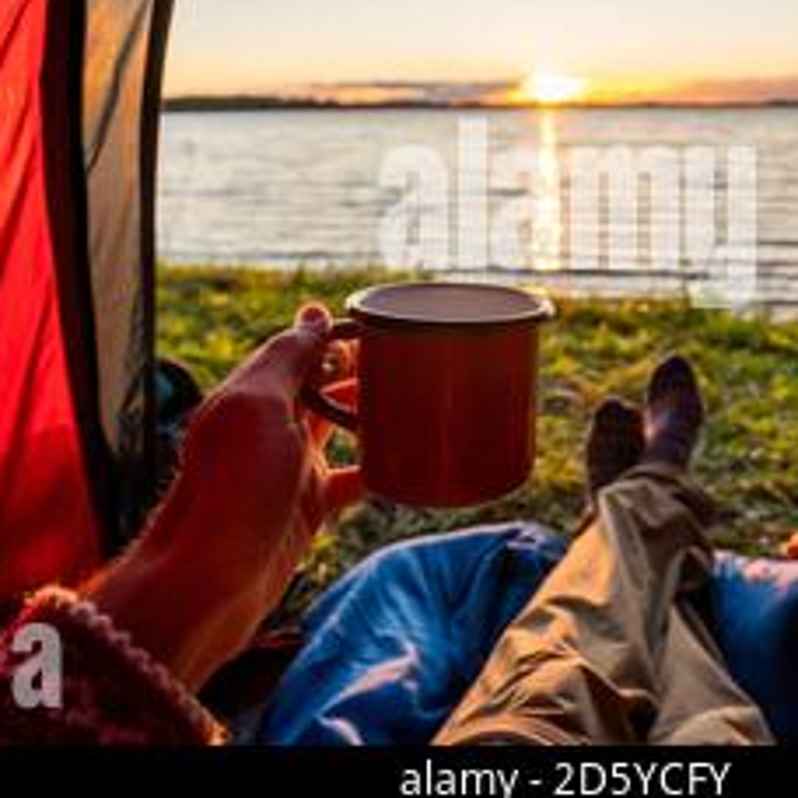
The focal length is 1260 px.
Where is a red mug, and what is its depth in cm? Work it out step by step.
Pixel: (442, 390)
Edges: (432, 505), (453, 285)
Apparent span = sqrt((453 - 432)^2 + (505 - 285)^2) = 221 px
Physical span: about 8.5 cm
Distance from the camera = focal length * physical span / apparent span = 1260 * 8.5 / 221 = 48.5 cm
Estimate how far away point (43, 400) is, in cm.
67.3
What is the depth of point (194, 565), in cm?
47.0
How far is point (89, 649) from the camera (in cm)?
42.1
